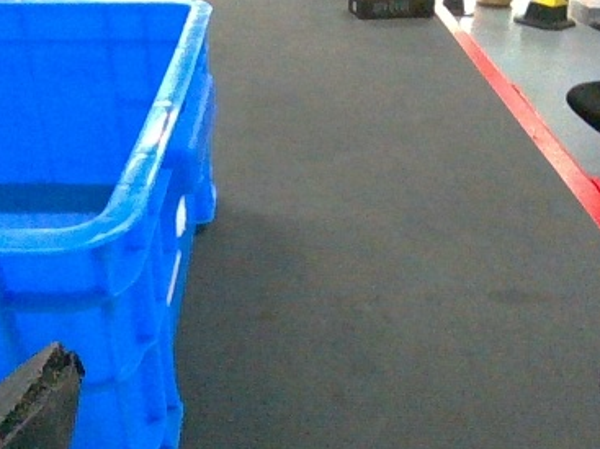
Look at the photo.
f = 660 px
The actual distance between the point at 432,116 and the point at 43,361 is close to 725mm.
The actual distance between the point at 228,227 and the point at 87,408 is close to 281mm.
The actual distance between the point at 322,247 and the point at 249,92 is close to 369mm.
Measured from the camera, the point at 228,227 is 543mm away.
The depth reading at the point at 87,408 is 274mm.
